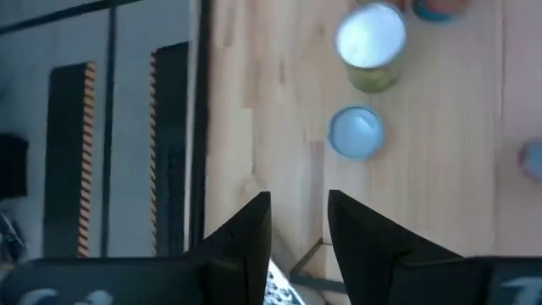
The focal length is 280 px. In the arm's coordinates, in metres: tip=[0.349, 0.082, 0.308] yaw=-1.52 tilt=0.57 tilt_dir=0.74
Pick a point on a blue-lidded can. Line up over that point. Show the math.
Blue-lidded can: pixel (356, 128)
Where the gripper would land: (360, 186)
Gap right in the picture ≈ 0.001 m
Gap up in the picture ≈ 0.068 m
Picture right, in the arm's axes = (cos(yaw), sin(yaw)) = (cos(-1.52), sin(-1.52)) = (0.051, -0.999)
Picture up, in the arm's axes = (-sin(yaw), cos(yaw)) = (0.999, 0.051)
Move = gap right * picture right + gap up * picture up = 0.001 * (0.051, -0.999) + 0.068 * (0.999, 0.051) = (0.068, 0.002) m
New position = tip + move = (0.349, 0.082) + (0.068, 0.002) = (0.417, 0.084) m
Distance to move = sqrt(0.068^2 + 0.002^2) = 0.068 m
Already lined up (within 0.02 m)? 0.068 >= 0.02, so no
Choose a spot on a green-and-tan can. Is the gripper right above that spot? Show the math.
Green-and-tan can: pixel (371, 32)
Where the gripper would land: (360, 186)
Gap right in the picture ≈ 0.023 m
Gap up in the picture ≈ 0.156 m
Picture right, in the arm's axes = (cos(yaw), sin(yaw)) = (cos(-1.52), sin(-1.52)) = (0.051, -0.999)
Picture up, in the arm's axes = (-sin(yaw), cos(yaw)) = (0.999, 0.051)
Move = gap right * picture right + gap up * picture up = 0.023 * (0.051, -0.999) + 0.156 * (0.999, 0.051) = (0.157, -0.015) m
New position = tip + move = (0.349, 0.082) + (0.157, -0.015) = (0.506, 0.067) m
Distance to move = sqrt(0.157^2 + (-0.015)^2) = 0.158 m
Lined up (within 0.02 m)? 0.158 >= 0.02, so no
